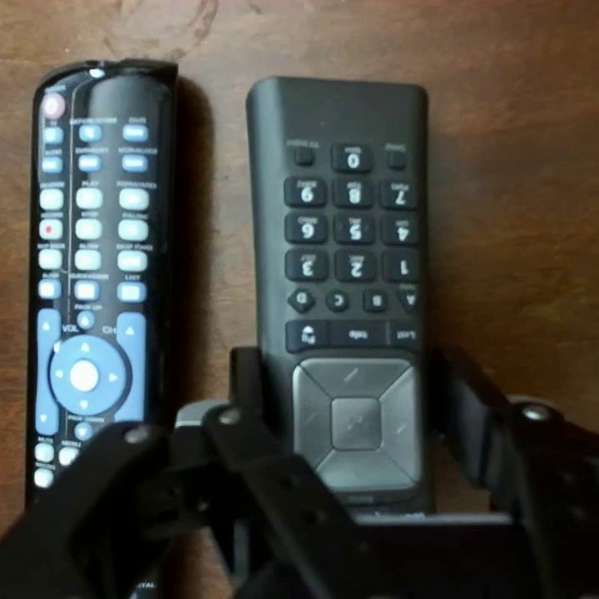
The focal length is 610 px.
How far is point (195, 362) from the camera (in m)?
0.215
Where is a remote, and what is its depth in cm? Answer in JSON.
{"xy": [335, 130], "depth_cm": 16.4}
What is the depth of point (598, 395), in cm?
18.4
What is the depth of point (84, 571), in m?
0.088
